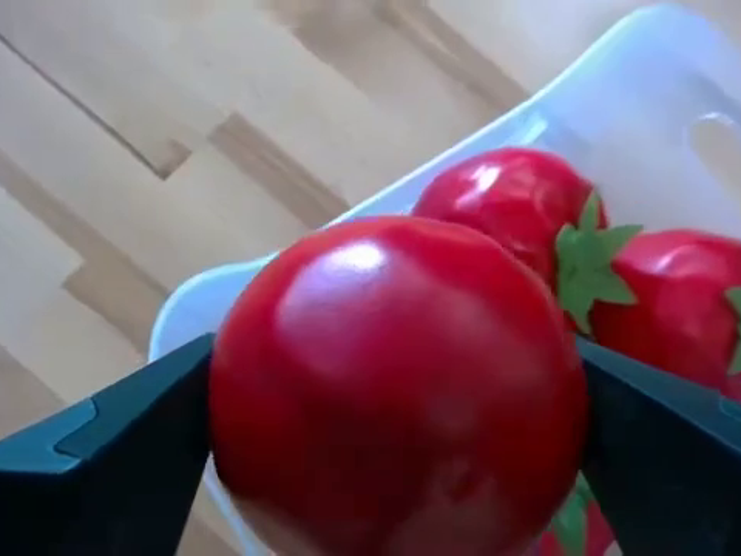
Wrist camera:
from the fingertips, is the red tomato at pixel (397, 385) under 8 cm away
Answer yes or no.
Yes
